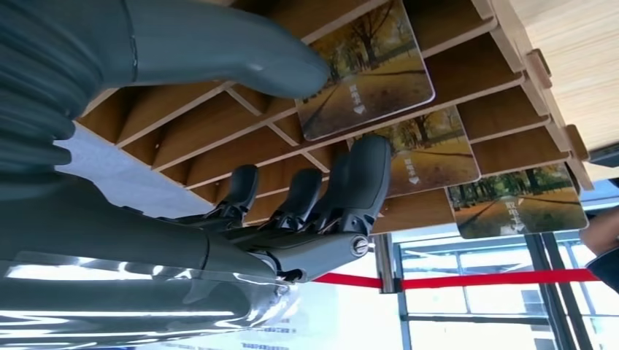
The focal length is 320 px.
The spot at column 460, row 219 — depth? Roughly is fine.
Around 0.18 metres.

